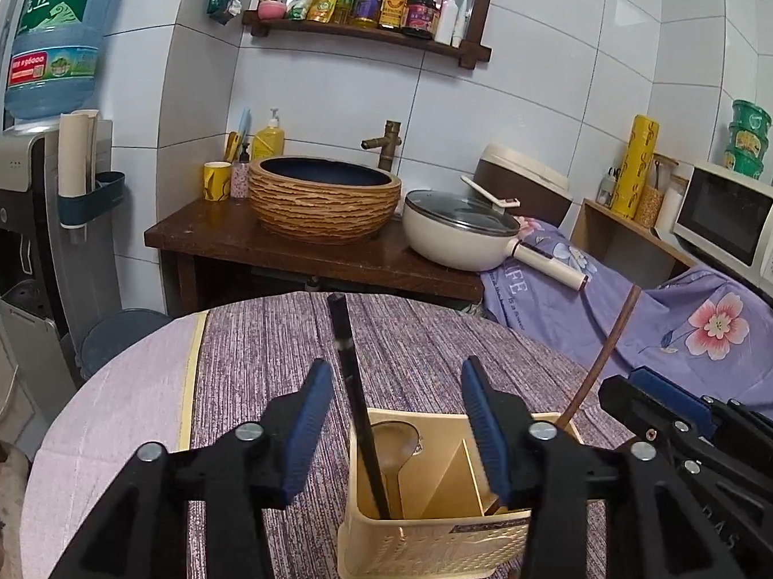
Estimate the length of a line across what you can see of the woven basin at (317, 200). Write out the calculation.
True size ≈ 33.6 cm
Opposite edges: (248, 190), (393, 211)
Size in pixels = √((393 - 248)² + (211 - 190)²) = 147 px
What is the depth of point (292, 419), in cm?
8.3
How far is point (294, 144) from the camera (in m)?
1.035
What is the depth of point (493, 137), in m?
1.063
